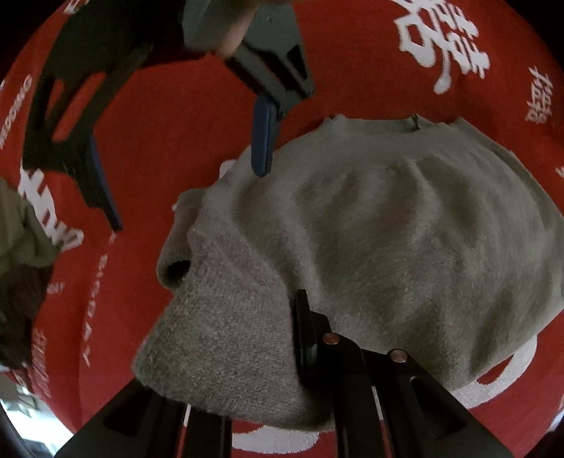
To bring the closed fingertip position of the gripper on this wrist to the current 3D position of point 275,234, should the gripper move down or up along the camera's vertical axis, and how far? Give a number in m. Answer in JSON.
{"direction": "up", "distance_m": 0.038}

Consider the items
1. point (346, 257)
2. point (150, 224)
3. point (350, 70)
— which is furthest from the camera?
point (150, 224)

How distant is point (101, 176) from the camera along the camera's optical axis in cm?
9.5

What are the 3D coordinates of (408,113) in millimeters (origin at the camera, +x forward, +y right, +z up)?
(234, 178, 179)

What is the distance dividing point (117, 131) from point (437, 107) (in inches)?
18.74

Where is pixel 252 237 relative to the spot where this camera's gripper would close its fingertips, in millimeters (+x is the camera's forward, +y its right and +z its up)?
(22, -21, 36)

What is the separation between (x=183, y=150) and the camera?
0.265 metres

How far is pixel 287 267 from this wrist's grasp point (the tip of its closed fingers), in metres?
0.018

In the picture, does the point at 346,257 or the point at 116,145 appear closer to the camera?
the point at 346,257

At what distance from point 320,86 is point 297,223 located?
0.188 meters

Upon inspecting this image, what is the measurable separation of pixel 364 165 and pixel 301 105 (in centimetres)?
11.8

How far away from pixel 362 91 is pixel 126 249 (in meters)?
0.392

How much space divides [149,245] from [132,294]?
0.222ft

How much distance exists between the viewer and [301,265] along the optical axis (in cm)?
14.1

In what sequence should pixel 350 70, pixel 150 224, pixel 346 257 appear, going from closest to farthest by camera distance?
pixel 346 257, pixel 350 70, pixel 150 224

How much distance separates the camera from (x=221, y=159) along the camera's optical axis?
0.923 ft

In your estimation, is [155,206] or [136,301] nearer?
[136,301]

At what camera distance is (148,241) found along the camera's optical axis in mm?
248

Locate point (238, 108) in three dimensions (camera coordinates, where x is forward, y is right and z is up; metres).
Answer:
(0.232, -0.055, 0.163)

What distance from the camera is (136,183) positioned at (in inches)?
11.38

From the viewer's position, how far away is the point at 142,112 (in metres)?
0.213

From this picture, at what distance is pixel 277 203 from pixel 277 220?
0.017 m

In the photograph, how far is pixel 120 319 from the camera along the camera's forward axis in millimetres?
203

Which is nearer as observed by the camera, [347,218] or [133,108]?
[347,218]

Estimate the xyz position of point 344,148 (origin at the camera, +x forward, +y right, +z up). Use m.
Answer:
(0.205, 0.064, 0.094)

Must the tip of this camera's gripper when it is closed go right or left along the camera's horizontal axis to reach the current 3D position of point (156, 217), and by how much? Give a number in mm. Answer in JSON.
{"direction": "left", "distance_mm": 177}

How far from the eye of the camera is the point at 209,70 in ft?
0.622
